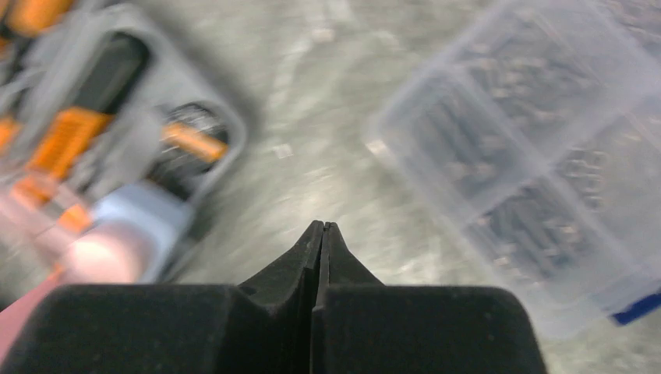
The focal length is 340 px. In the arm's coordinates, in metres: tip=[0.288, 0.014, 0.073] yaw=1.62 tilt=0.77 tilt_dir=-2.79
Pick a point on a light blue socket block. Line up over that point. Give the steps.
Light blue socket block: at (141, 204)
Spot straight below the gripper: (356, 201)
Offset right in the picture ≈ -0.108 m
Offset up in the picture ≈ 0.003 m
Picture right, in the arm's axes = (cos(yaw), sin(yaw)) = (cos(1.62), sin(1.62)) = (-0.049, 0.999)
Picture up, in the arm's axes = (-sin(yaw), cos(yaw)) = (-0.999, -0.049)
Move = offset right · picture right + offset up · picture up = -0.108 · (-0.049, 0.999) + 0.003 · (-0.999, -0.049) = (0.002, -0.108) m
Target = tip + move = (0.288, 0.014) + (0.002, -0.108) = (0.290, -0.094) m
Length of the move = √(0.002² + (-0.108)²) = 0.108 m
Lined up before moving (within 0.02 m)? 0.108 ≥ 0.02, so no
